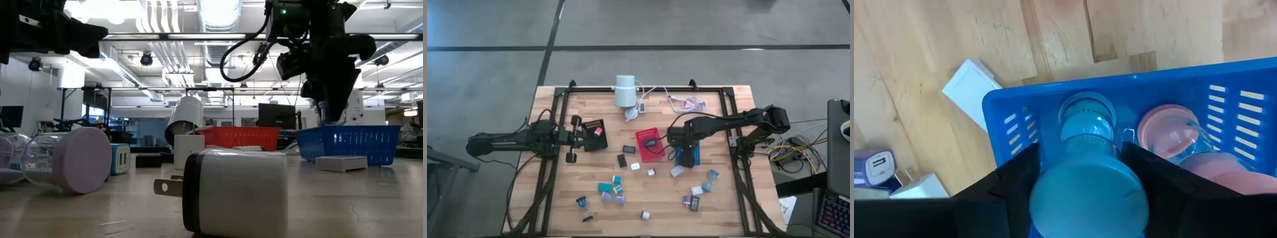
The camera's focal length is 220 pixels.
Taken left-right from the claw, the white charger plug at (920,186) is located 14 cm left.
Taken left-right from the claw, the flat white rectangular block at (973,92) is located 8 cm left.
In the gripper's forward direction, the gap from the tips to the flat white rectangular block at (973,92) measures 6 cm.
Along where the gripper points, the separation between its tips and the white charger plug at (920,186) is 6 cm.
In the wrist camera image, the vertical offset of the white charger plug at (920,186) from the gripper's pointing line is 7 cm down.
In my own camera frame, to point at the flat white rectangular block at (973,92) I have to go up.
